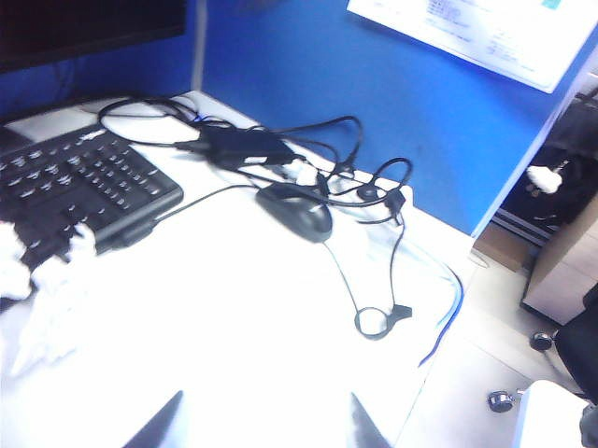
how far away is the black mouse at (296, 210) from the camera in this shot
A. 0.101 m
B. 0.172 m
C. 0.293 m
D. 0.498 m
D.
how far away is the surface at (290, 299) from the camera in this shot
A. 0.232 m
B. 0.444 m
B.
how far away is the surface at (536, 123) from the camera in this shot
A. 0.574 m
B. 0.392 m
A.
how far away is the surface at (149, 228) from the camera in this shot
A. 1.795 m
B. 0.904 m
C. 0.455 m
C.
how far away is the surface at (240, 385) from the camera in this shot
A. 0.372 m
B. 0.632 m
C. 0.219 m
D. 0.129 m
A.
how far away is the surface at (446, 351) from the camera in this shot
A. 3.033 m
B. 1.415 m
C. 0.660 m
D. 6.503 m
B.
